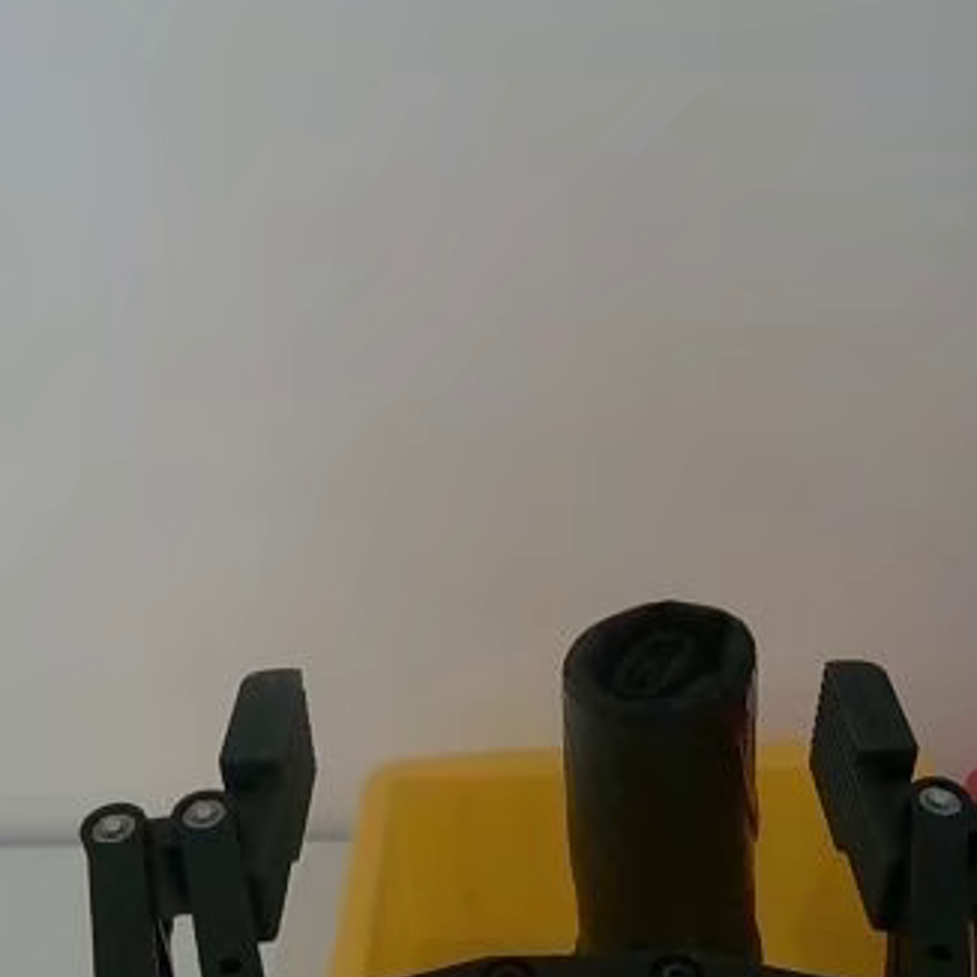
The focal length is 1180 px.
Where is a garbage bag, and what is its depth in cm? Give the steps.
Location: (669, 786)
Endpoints: (565, 783), (754, 781)
Size in the image = √((754 − 565)² + (783 − 781)²) = 189 px
Physical size ≈ 4.1 cm
Distance = focal length × physical size ÷ size in the image = 1180 × 4.1 ÷ 189 = 25.6 cm
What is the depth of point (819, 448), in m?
0.418
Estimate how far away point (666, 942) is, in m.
0.263
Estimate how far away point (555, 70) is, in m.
0.365
